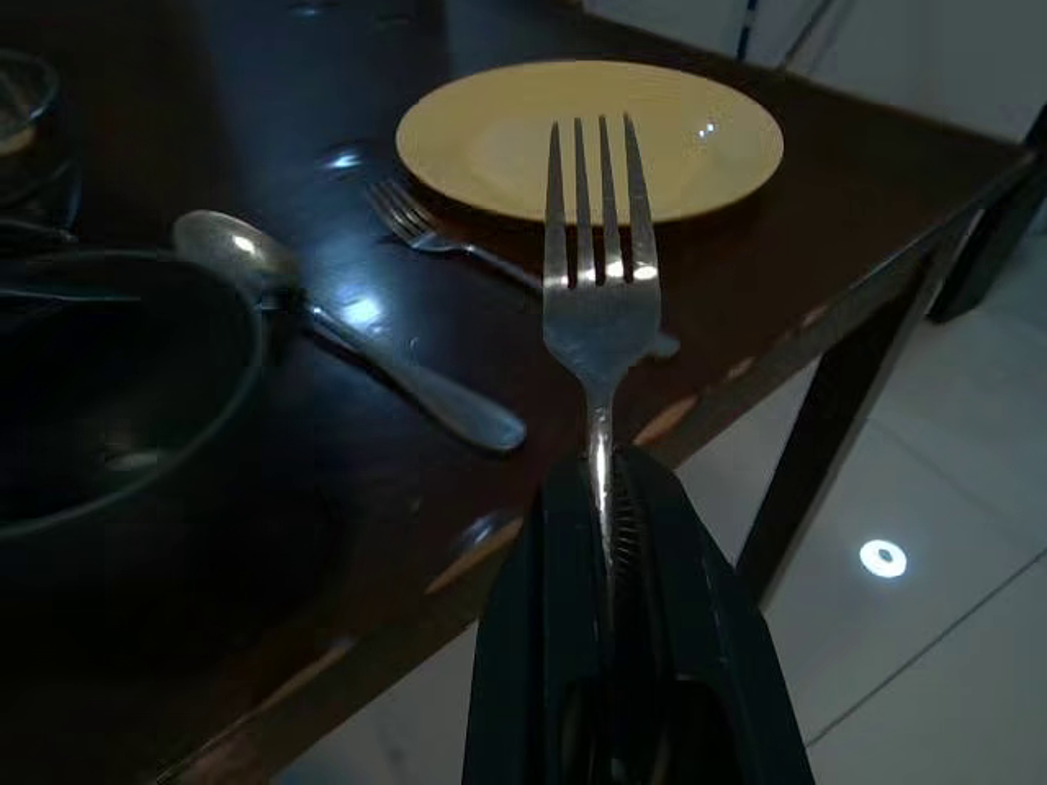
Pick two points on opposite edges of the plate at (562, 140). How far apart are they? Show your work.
Real size ≈ 20.1 cm
Endpoints: (396, 137), (782, 144)
Size in pixels = √((782 − 396)² + (144 − 137)²) = 386 px
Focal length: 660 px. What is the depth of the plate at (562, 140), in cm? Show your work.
Depth = focal length × real size ÷ size in pixels = 660 × 20.1 ÷ 386 = 34.4 cm
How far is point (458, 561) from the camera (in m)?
0.183
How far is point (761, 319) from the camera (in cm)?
25.8
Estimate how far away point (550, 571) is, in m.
0.075
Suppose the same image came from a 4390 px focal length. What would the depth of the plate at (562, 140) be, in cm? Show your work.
Depth = focal length × real size ÷ size in pixels = 4390 × 20.1 ÷ 386 = 228.6 cm
